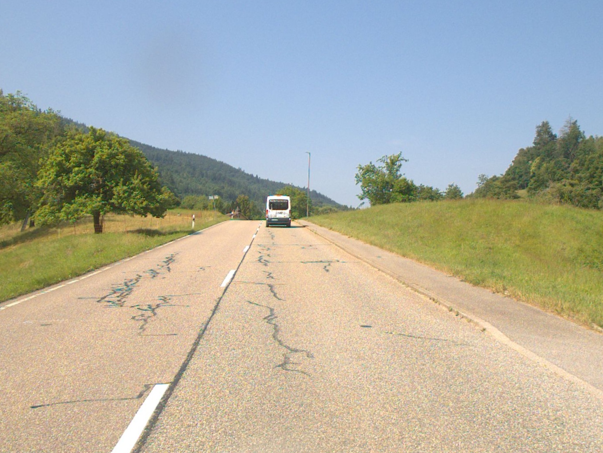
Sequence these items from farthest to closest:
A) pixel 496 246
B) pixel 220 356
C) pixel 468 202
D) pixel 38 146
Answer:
pixel 38 146 → pixel 468 202 → pixel 496 246 → pixel 220 356

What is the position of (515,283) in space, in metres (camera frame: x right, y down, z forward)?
(4.08, 1.03, 13.79)

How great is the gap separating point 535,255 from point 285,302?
12525 mm

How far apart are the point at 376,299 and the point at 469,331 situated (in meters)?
3.45

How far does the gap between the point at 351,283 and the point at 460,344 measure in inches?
277

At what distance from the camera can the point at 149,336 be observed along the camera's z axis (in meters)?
9.16

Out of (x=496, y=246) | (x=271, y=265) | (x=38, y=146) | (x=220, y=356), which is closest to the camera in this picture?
(x=220, y=356)

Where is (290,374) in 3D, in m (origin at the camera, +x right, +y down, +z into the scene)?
(-0.11, 1.35, 6.91)

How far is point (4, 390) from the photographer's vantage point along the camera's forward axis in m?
6.51

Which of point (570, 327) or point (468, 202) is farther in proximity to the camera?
point (468, 202)

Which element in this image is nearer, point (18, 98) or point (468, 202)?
point (468, 202)

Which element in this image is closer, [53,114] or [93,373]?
[93,373]

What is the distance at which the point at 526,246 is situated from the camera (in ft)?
80.7

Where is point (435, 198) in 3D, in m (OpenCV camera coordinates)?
(7.63, -1.50, 40.92)

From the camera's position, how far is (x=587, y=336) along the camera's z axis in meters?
9.16

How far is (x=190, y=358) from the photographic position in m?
7.62

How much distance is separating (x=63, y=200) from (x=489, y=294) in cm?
3294

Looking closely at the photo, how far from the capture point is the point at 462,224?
94.3ft

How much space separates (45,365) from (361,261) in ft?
50.0

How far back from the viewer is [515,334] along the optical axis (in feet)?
30.2

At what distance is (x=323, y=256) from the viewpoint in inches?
967

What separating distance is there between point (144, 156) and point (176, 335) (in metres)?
35.2

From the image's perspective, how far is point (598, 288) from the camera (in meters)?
14.2
